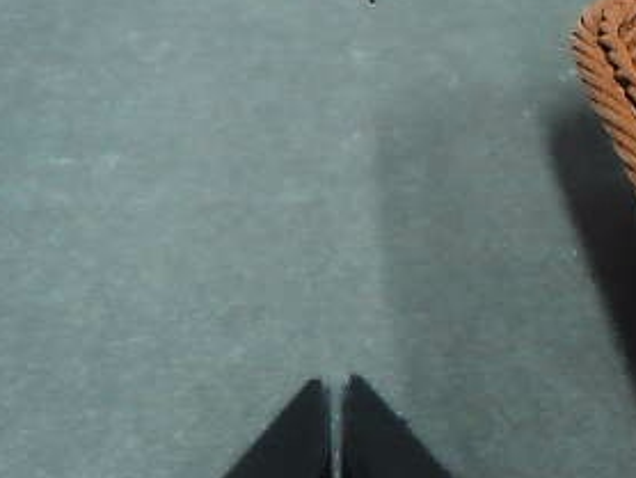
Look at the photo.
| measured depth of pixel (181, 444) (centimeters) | 27.4 |
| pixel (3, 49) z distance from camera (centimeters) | 44.4 |
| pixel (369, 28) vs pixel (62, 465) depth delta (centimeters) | 17.8 |
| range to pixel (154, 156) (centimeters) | 37.8 |
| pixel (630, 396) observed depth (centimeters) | 27.9 |
